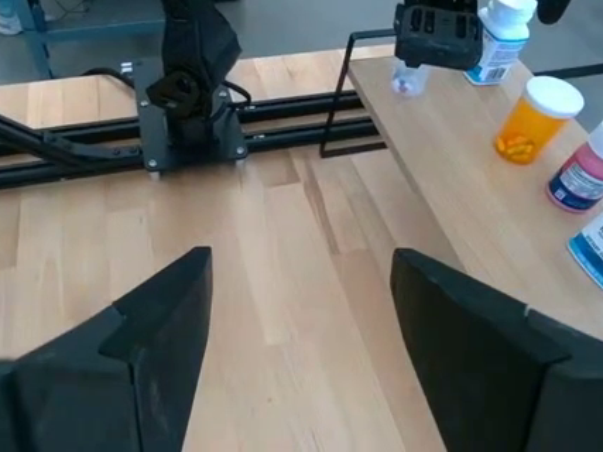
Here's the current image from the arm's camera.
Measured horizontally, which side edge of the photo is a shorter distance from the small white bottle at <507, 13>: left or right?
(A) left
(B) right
B
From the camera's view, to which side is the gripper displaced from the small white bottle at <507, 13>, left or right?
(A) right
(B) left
B
